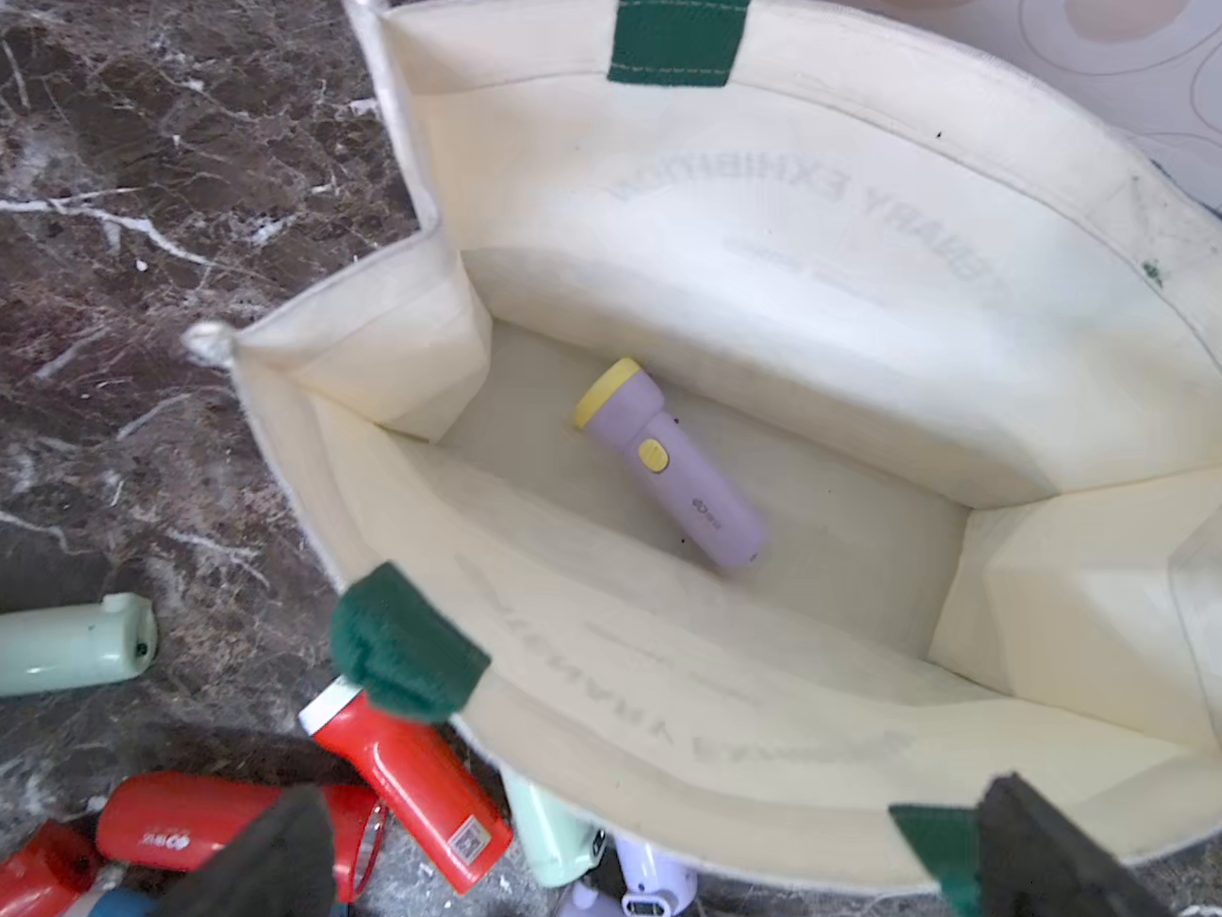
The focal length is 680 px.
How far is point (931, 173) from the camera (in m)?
0.240
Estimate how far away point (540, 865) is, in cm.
33.5
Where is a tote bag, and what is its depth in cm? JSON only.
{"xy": [844, 227], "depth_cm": 27.3}
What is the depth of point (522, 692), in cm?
18.2
